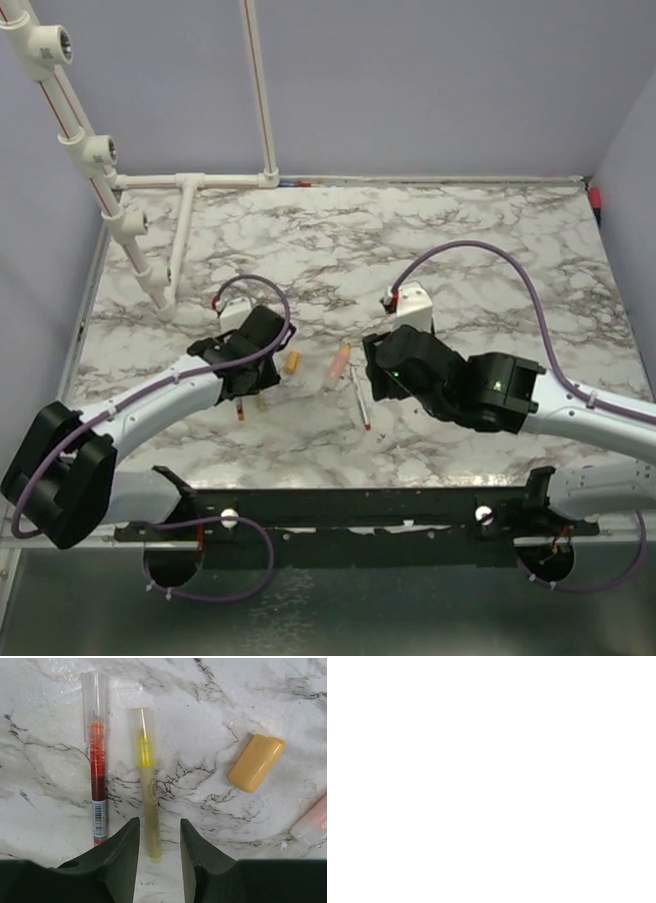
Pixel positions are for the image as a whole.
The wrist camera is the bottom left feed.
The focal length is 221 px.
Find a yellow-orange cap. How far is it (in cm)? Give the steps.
Position in the image: (256, 762)
Edge pixels: (238, 788), (272, 737)
Apparent size = √((272 - 238)² + (788 - 737)²) = 61 px
Actual size ≈ 4.1 cm
Depth = focal length × actual size / apparent size = 221 × 4.1 / 61 = 14.9 cm
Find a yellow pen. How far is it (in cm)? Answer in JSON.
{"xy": [147, 787], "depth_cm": 16.2}
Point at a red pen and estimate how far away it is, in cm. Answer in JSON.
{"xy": [96, 770], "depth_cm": 15.3}
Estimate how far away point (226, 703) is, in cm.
15.6
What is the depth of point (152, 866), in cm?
19.3
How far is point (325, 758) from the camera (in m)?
0.18
